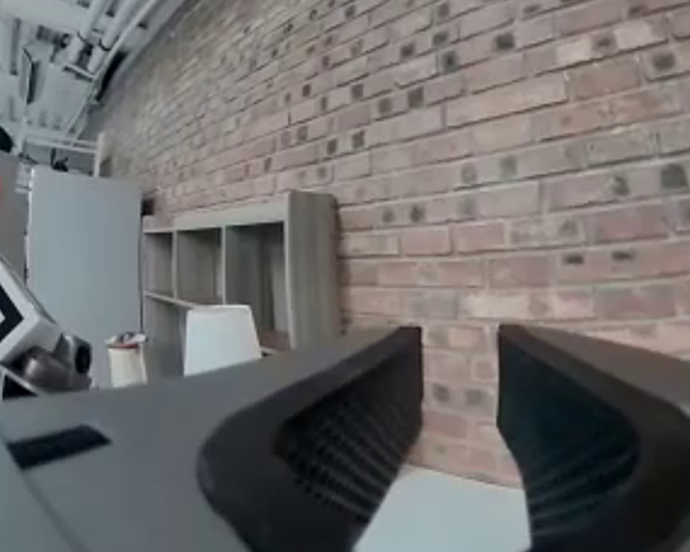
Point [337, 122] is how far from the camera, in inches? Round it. 33in
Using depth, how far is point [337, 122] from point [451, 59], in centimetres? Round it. 33cm
